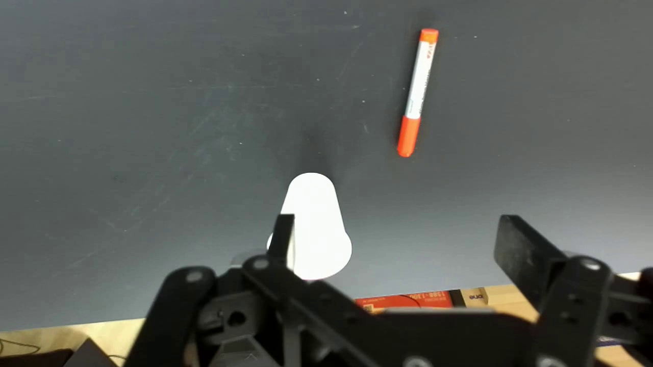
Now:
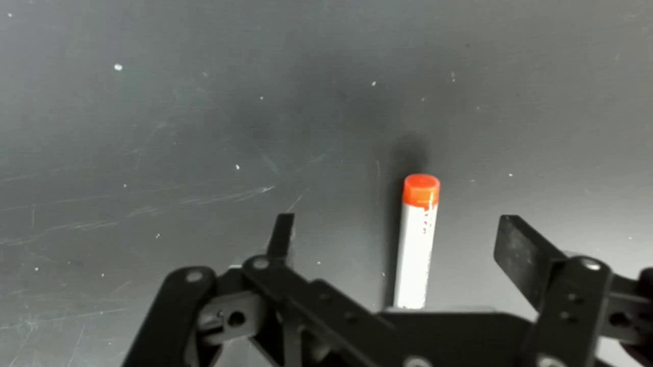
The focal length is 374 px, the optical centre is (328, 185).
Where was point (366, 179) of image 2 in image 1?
[402, 28]
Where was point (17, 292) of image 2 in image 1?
[229, 66]
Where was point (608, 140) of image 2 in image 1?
[526, 23]
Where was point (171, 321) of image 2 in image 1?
on the gripper
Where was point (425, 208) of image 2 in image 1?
[428, 42]
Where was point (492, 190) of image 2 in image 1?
[464, 44]
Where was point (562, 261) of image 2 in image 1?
on the gripper
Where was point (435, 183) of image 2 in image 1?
[435, 31]
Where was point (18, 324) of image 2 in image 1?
[224, 86]
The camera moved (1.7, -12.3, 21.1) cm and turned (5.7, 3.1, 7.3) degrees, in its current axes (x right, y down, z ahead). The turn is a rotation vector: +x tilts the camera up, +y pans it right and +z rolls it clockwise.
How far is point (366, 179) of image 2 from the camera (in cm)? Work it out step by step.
Same point in image 1: (402, 28)
Lens distortion: small
Corrected for the turn = (402, 28) rotated by (-5.7, -3.1, -7.3) degrees = (362, 65)
Shift in y = 65 - 179 = -114 px
Pixels from centre = 65 - 185 = -120 px
Depth = (focal length · move down - pixels from centre · move ahead) / shift = (374 · (-12.3) - (-120) · 21.1) / (-114) = (-4600.2 - (-2532)) / (-114) = -2068.2 / (-114) = 18.1 cm
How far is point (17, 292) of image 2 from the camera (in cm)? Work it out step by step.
Same point in image 1: (229, 66)
Lens distortion: small
Corrected for the turn = (229, 66) rotated by (-5.7, -3.1, -7.3) degrees = (198, 119)
Shift in x = 198 - 17 = 181 px
Pixels from centre = 198 - 328 = -130 px
Depth = (focal length · move right - pixels from centre · move ahead) / shift = (374 · 1.7 - (-130) · 21.1) / 181 = (635.8 - (-2743)) / 181 = 3378.8 / 181 = 18.7 cm
